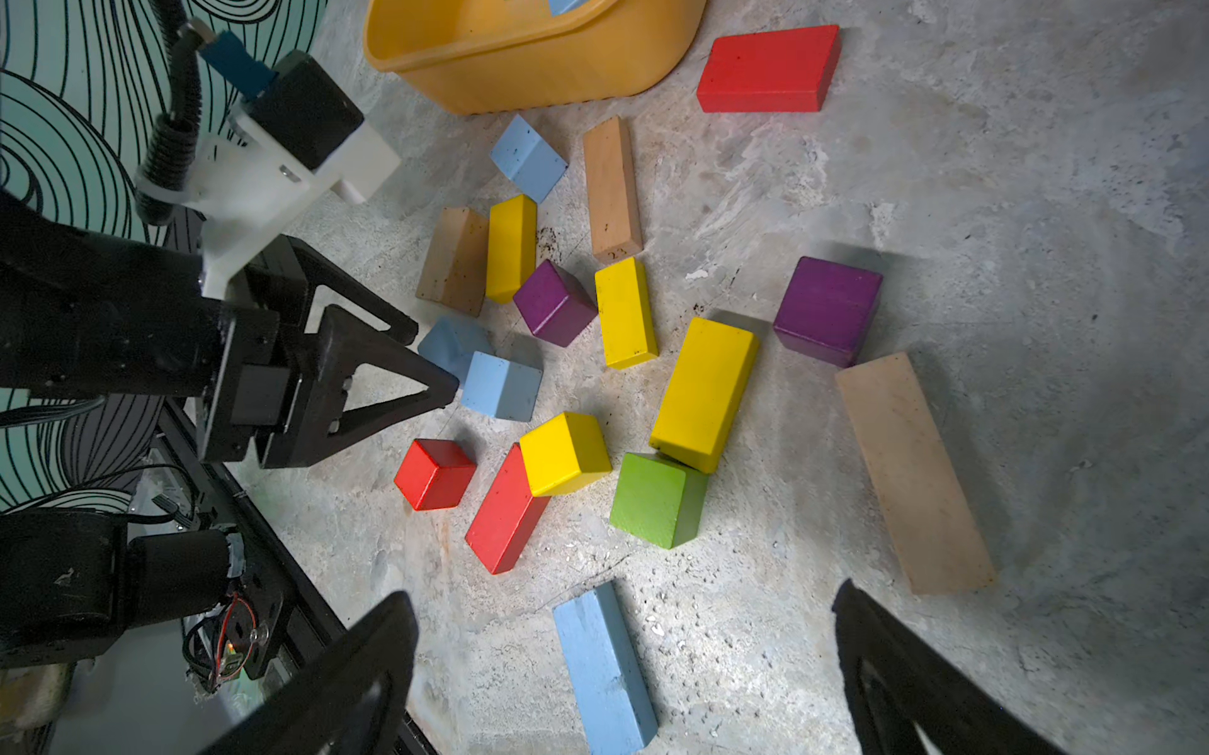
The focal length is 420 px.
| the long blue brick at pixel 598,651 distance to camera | 19.3 cm |
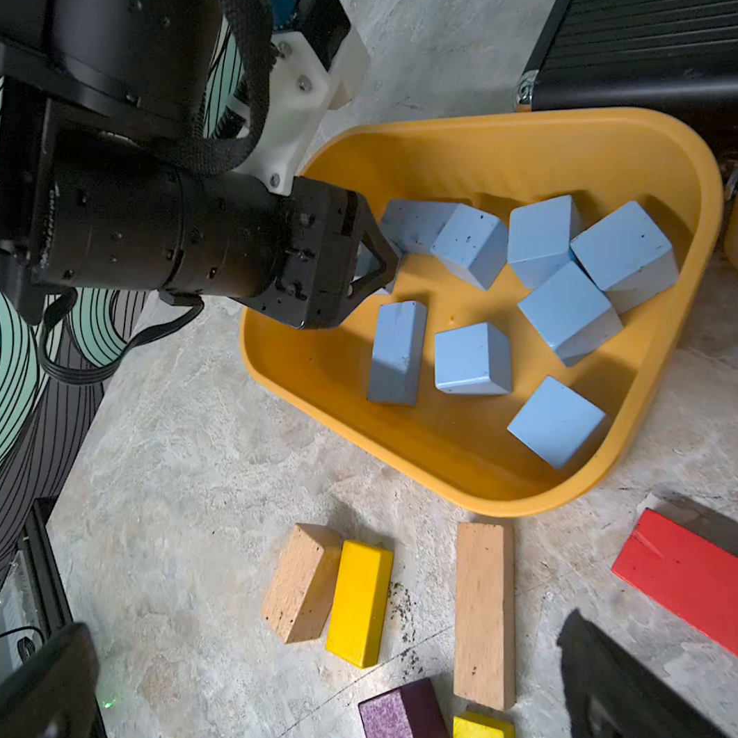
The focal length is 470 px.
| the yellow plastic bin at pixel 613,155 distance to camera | 20.5 cm |
